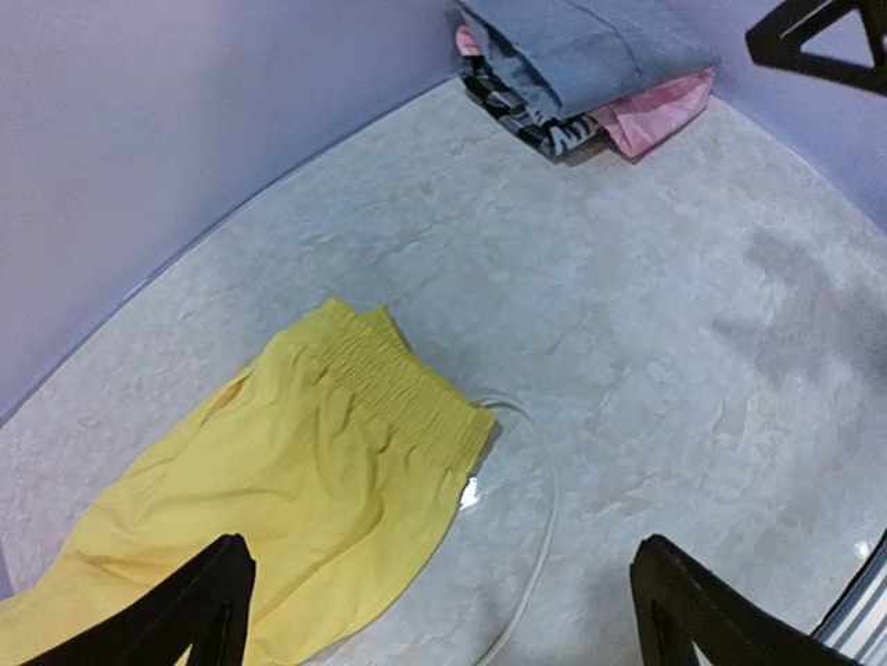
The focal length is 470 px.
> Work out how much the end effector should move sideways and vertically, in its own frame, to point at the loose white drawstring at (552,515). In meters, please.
0.084 meters right and 0.182 meters down
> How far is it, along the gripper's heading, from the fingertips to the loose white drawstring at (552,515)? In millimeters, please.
around 179 millimeters
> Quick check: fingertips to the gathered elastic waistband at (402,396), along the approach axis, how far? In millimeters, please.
around 227 millimeters
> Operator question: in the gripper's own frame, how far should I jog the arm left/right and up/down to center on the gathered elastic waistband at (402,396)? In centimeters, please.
2.9 centimeters left and 10.4 centimeters down
